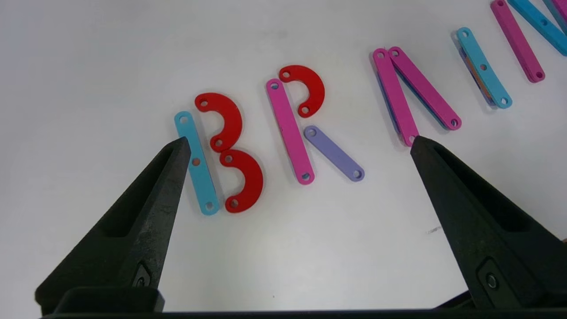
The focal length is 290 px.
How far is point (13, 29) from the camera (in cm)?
34.3
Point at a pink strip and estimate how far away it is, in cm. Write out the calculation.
Position in the image: (292, 138)
Endpoints: (272, 79), (308, 184)
Size in the image = sqrt((308 - 272)^2 + (184 - 79)^2) = 111 px
Actual size: about 13.2 cm
Distance = focal length * actual size / size in the image = 290 * 13.2 / 111 = 34.5 cm
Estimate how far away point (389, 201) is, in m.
0.33
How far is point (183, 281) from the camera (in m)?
0.30
